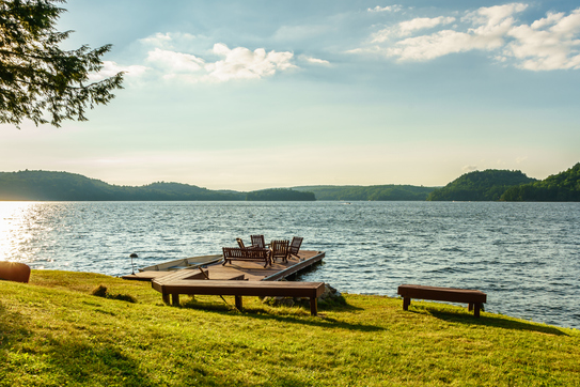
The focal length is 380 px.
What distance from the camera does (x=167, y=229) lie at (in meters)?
59.4

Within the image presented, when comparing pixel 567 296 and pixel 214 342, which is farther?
pixel 567 296

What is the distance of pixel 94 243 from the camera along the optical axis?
42.6 meters

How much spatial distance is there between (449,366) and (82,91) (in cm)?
1176

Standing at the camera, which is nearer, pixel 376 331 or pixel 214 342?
pixel 214 342

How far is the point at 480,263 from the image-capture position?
27012mm

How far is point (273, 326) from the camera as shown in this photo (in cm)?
826

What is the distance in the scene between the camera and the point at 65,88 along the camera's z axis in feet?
37.6

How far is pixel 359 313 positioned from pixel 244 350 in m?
4.95

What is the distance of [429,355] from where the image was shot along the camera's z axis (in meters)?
6.53

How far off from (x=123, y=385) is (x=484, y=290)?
64.3 ft

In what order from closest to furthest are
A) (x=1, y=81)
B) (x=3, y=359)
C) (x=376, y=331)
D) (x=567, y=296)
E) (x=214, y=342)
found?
(x=3, y=359)
(x=214, y=342)
(x=376, y=331)
(x=1, y=81)
(x=567, y=296)

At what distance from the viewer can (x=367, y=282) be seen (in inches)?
838

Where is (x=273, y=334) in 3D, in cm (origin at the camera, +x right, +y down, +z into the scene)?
(-30, 283, 760)

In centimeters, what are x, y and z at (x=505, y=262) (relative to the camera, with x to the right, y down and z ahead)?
(1623, 518, 2730)

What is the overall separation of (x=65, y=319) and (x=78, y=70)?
7.57 meters

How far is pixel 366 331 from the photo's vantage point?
26.9 ft

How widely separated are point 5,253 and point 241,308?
37.4m

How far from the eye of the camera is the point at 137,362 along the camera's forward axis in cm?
511

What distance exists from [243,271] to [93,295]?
1018 cm

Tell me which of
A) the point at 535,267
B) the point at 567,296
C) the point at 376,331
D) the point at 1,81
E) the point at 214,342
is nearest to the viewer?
the point at 214,342

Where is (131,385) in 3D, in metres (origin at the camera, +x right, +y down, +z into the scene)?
(-1.82, 2.23, 4.49)
